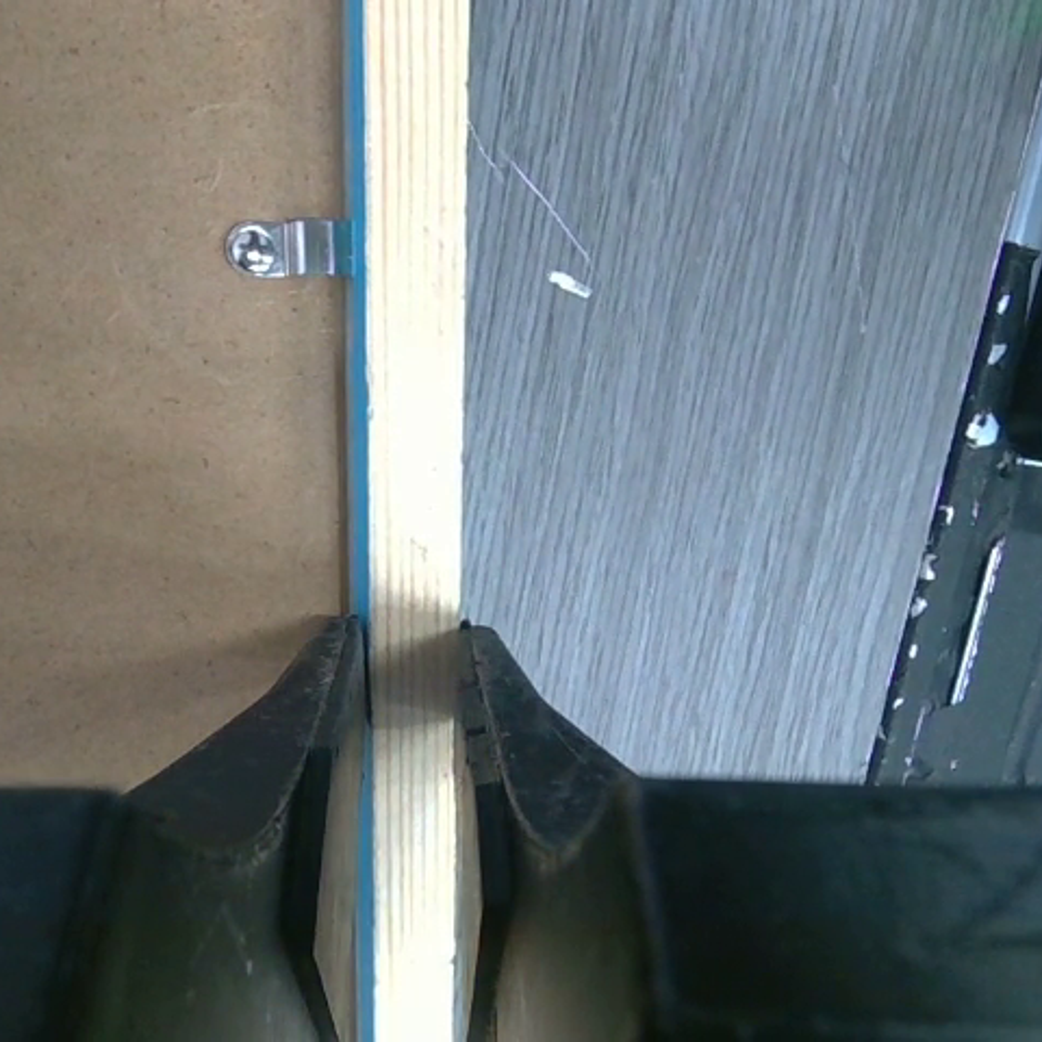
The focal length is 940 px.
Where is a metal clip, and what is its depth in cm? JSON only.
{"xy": [294, 248], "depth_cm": 13.5}
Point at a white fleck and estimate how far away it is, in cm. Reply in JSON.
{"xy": [984, 428], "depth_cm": 19.8}
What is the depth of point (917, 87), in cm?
17.6
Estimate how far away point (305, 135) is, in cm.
13.3
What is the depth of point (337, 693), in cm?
10.9
